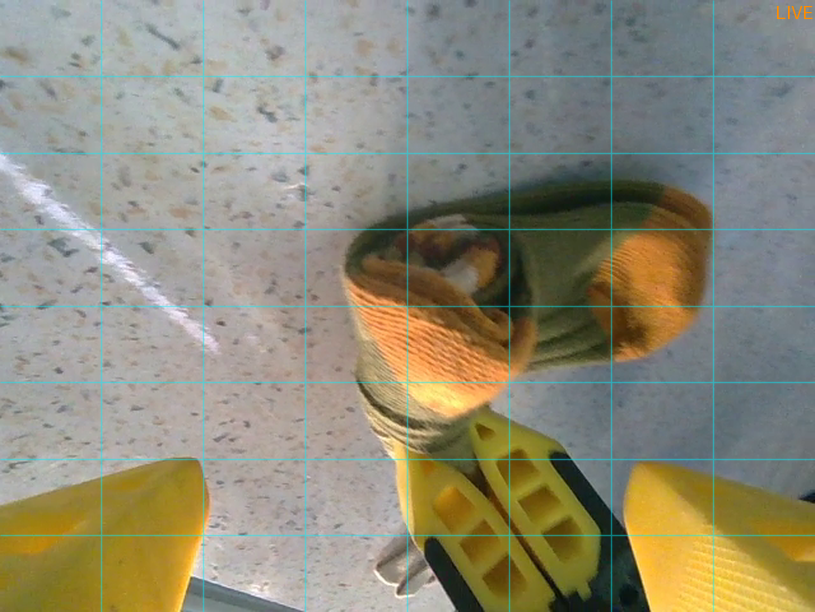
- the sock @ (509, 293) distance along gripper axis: 5 centimetres.
